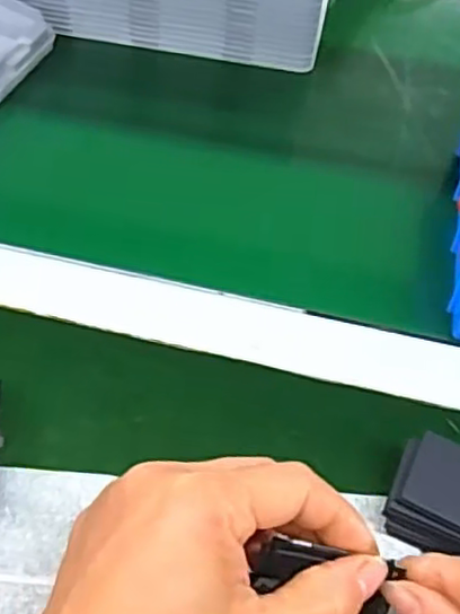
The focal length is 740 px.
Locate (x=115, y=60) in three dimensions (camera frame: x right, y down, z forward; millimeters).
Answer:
(-92, -197, 577)

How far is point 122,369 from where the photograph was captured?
0.38 metres

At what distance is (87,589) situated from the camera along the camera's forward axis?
0.22 meters

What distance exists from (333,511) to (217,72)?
1.393 ft

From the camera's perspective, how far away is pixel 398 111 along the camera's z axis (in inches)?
21.30

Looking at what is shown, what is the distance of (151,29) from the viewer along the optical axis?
564 millimetres

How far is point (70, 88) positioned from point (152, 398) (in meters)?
0.31

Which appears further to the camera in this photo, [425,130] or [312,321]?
[425,130]

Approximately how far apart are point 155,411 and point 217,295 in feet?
0.29

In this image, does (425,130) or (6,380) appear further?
(425,130)

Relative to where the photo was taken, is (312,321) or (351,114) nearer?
(312,321)

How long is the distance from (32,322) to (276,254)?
0.18 meters

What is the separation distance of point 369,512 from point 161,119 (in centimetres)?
35.0

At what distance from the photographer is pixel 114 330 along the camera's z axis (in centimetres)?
39.3

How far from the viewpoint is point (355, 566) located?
0.823ft

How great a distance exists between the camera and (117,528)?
231mm

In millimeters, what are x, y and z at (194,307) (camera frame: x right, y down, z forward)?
(-20, 0, 404)

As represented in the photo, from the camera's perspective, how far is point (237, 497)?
9.11 inches

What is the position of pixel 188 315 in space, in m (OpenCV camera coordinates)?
(-0.023, 0.004, 0.399)

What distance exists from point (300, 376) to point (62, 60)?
340 mm

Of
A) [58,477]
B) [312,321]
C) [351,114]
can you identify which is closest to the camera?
[58,477]

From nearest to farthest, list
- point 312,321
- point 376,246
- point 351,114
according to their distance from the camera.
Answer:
point 312,321 → point 376,246 → point 351,114

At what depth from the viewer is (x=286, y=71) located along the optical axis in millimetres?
578
